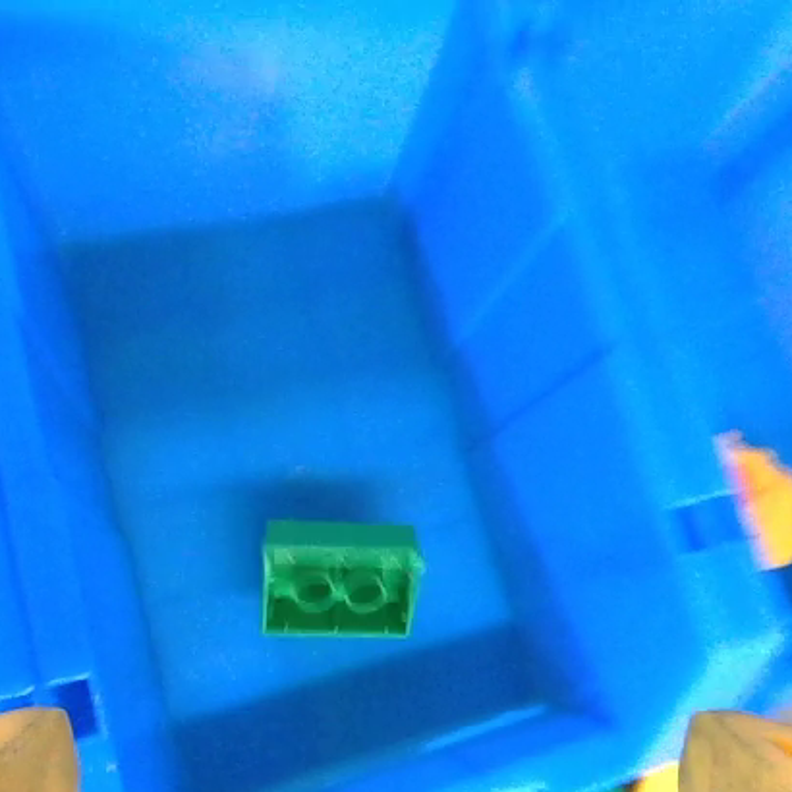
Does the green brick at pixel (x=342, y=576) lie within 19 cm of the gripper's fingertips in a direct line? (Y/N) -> Y
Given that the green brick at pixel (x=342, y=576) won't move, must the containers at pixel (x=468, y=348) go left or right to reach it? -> left
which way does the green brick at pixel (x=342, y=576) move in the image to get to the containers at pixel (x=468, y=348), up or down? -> up
